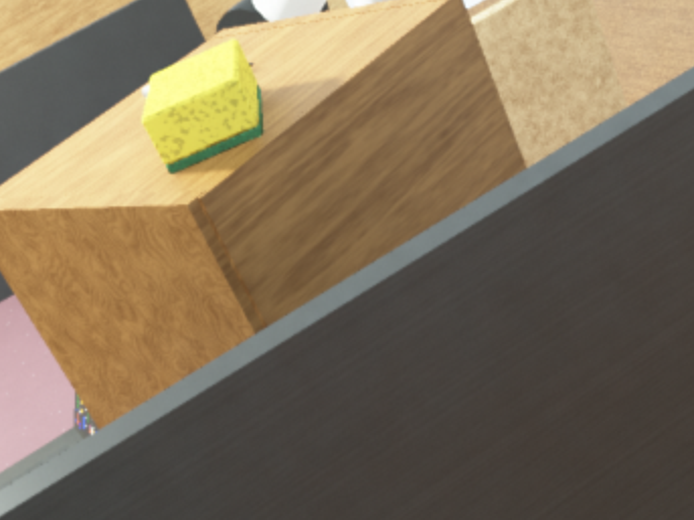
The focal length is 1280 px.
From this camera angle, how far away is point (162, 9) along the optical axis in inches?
100.88

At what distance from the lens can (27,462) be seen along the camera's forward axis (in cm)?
187.3

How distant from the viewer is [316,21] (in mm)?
947

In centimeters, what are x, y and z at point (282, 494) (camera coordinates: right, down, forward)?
(-2.7, 9.9, 53.6)

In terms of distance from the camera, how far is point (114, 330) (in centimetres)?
85.2

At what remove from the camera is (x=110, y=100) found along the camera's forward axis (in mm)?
2562

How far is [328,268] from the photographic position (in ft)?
2.56

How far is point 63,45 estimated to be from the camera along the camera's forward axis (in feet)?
8.21

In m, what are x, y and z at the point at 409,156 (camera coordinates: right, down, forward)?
(0.041, -0.066, 0.829)

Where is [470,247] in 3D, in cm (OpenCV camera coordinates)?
(5.3, -0.5, 54.4)

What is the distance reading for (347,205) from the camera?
0.79m

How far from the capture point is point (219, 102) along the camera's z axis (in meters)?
0.75
